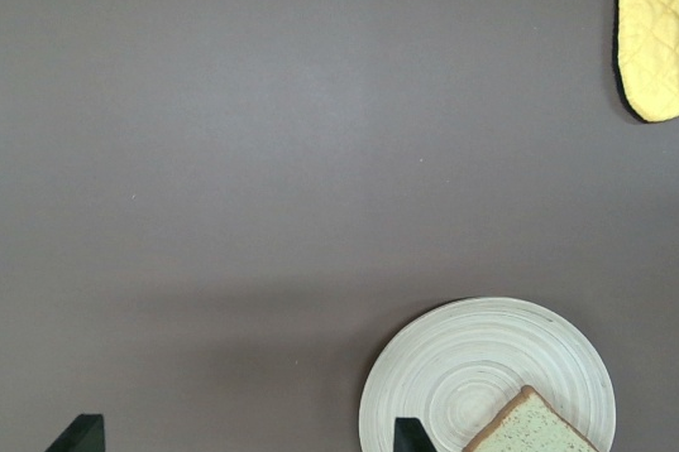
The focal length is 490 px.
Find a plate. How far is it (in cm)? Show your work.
Location: (450, 369)
Endpoints: (359, 413), (610, 380)
Apparent size = sqrt((610 - 359)^2 + (413 - 380)^2) = 253 px
Physical size: about 28.8 cm
Distance from the camera = focal length * physical size / apparent size = 490 * 28.8 / 253 = 55.8 cm
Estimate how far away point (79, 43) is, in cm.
55.6
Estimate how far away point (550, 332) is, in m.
0.555
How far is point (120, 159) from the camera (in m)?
0.571
